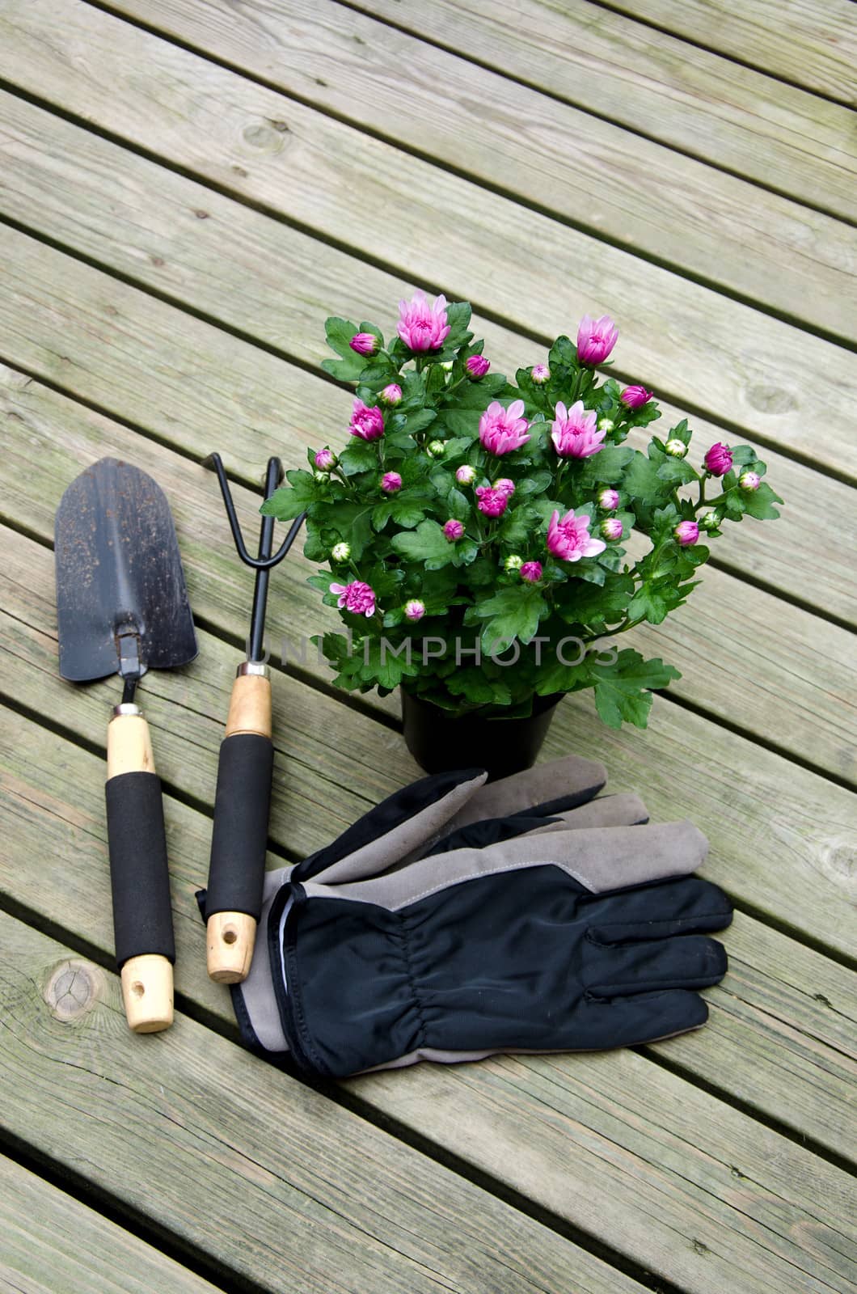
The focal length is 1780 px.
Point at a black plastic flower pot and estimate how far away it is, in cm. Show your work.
Position in the image: (474, 737)
Edges: (404, 734), (544, 739)
Apparent span = √((544 - 404)² + (739 - 734)²) = 140 px
Actual span ≈ 7.0 cm
Depth = focal length × actual span / apparent span = 1780 × 7.0 / 140 = 89.0 cm
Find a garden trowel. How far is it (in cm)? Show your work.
Position in the image: (129, 644)
Edges: (110, 458), (149, 1029)
Apparent span = √((149 - 110)² + (1029 - 458)²) = 572 px
Actual span ≈ 30.3 cm
Depth = focal length × actual span / apparent span = 1780 × 30.3 / 572 = 94.3 cm
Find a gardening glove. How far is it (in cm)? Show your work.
Position in the image: (486, 927)
Edges: (234, 989), (719, 892)
Apparent span = √((719 - 234)² + (989 - 892)²) = 495 px
Actual span ≈ 24.6 cm
Depth = focal length × actual span / apparent span = 1780 × 24.6 / 495 = 88.5 cm
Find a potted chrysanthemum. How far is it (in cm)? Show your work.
Position in the image: (504, 534)
Edges: (368, 323), (609, 724)
Apparent span = √((609 - 368)² + (724 - 323)²) = 468 px
Actual span ≈ 20.5 cm
Depth = focal length × actual span / apparent span = 1780 × 20.5 / 468 = 78.0 cm
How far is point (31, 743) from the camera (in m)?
0.932
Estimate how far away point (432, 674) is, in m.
0.829
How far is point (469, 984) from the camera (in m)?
0.872
